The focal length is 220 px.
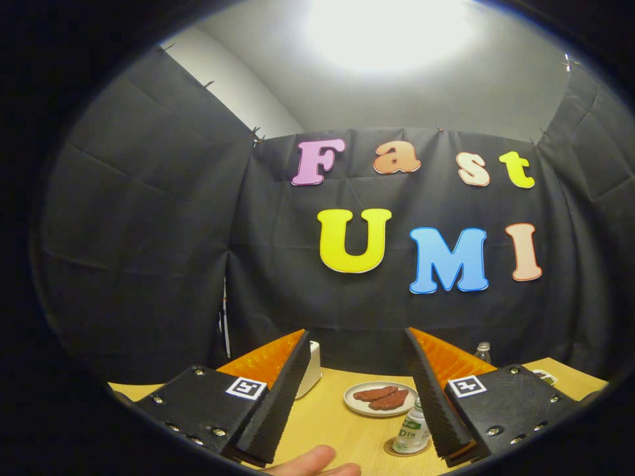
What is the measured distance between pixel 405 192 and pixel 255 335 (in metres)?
0.975

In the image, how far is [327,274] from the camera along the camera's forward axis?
850mm

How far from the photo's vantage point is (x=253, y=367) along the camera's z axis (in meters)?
0.091

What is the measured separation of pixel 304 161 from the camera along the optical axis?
107.0cm

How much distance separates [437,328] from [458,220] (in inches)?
20.65

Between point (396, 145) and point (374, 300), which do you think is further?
point (396, 145)

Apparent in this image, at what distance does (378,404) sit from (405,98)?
6.888ft

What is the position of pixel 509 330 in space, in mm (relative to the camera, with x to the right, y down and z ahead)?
(777, 448, 553)

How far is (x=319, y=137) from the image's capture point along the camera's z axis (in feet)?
3.680

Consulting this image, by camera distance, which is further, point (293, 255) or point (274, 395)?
point (293, 255)

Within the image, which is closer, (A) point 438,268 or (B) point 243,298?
(A) point 438,268

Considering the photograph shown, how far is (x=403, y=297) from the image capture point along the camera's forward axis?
74.1 centimetres

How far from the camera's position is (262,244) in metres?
0.938

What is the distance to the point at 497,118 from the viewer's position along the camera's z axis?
1038mm

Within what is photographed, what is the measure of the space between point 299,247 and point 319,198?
270 millimetres

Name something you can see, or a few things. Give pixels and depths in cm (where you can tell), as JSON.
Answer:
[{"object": "wooden table", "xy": [334, 423]}, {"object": "round brown coaster", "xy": [397, 451]}, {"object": "white cup", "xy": [311, 371]}, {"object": "white plate", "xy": [354, 403], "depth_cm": 36.6}]

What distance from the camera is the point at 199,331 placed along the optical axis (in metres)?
0.745

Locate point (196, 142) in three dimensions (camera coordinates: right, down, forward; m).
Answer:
(-0.590, -0.500, 0.795)
